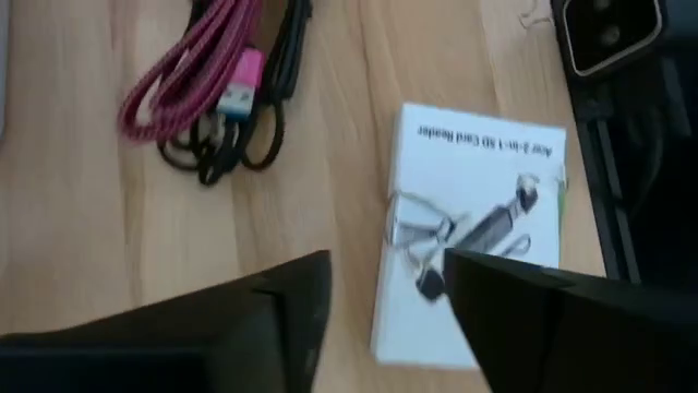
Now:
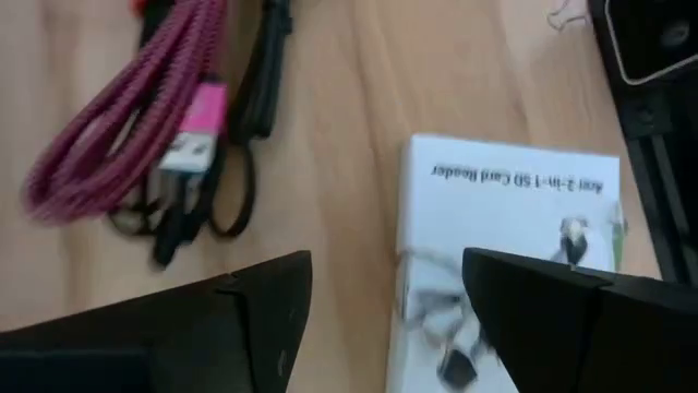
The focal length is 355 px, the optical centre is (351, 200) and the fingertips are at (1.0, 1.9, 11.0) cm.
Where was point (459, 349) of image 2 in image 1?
[433, 269]
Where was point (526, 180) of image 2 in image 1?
[491, 143]
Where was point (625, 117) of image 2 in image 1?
[577, 103]
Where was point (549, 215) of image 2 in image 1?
[507, 171]
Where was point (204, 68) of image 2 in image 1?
[247, 37]
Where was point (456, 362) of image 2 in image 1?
[430, 280]
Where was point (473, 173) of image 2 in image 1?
[450, 134]
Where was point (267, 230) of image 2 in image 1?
[285, 174]
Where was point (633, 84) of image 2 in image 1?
[582, 75]
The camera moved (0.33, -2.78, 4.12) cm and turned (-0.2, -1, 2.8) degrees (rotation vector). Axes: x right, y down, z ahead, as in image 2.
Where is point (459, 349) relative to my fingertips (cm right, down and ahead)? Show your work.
Match in image 1: (433, 269)
Lens distortion: small
Without the rotation = (433, 269) rotated by (0.2, 1, -2.8) degrees = (443, 264)
Shift in y = 264 - 349 = -85 px
Pixels from centre = 264 - 200 = 64 px
Depth = (focal length * move down - pixels from centre * move ahead) / shift = (355 * (-2.78) - 64 * 4.12) / (-85) = (-986.9 - 263.68) / (-85) = -1250.58 / (-85) = 14.7 cm
Right of the camera = (x - centre x) * depth / focal length = (459 - 351) * 14.7 / 355 = 4.5 cm
Down from the camera = (y - centre y) * depth / focal length = (349 - 200) * 14.7 / 355 = 6.2 cm
Offset = (right, down, depth) - fingertips = (4.5, 6.2, 14.7) - (1.0, 1.9, 11.0) = (3.5, 4.3, 3.7) cm
Between the fingers? no
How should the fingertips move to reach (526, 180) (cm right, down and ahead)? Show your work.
Match in image 1: (491, 143)
Lens distortion: small
Without the rotation = (491, 143) rotated by (0.2, 1, -2.8) degrees = (495, 134)
Shift in y = 134 - 180 = -46 px
Pixels from centre = 134 - 200 = -66 px
Depth = (focal length * move down - pixels from centre * move ahead) / shift = (355 * (-2.78) - (-66) * 4.12) / (-46) = (-986.9 - (-271.92)) / (-46) = -714.98 / (-46) = 15.5 cm
Right of the camera = (x - centre x) * depth / focal length = (526 - 351) * 15.5 / 355 = 7.6 cm
Down from the camera = (y - centre y) * depth / focal length = (180 - 200) * 15.5 / 355 = -0.9 cm
Offset = (right, down, depth) - fingertips = (7.6, -0.9, 15.5) - (1.0, 1.9, 11.0) = (6.6, -2.8, 4.5) cm
Between the fingers? no
